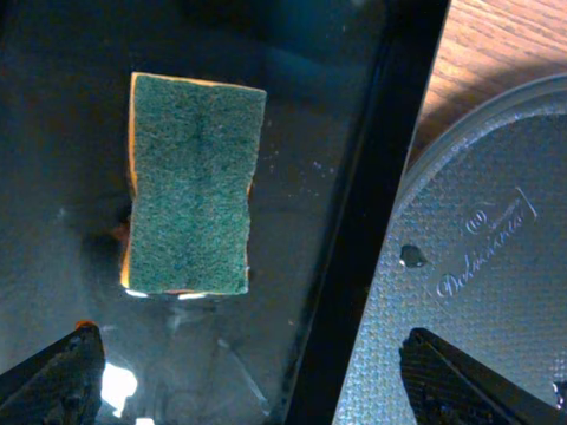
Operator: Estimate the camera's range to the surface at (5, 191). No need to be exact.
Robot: 16 centimeters
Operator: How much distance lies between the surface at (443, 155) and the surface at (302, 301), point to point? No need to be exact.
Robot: 11 centimeters
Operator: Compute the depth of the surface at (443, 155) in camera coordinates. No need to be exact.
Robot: 22 centimeters
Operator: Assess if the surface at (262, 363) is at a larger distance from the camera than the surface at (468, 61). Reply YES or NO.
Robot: NO
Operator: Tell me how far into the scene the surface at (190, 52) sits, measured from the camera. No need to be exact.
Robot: 18 centimeters
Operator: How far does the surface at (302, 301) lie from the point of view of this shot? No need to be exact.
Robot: 20 centimeters
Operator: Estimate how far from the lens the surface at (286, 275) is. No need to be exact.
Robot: 20 centimeters
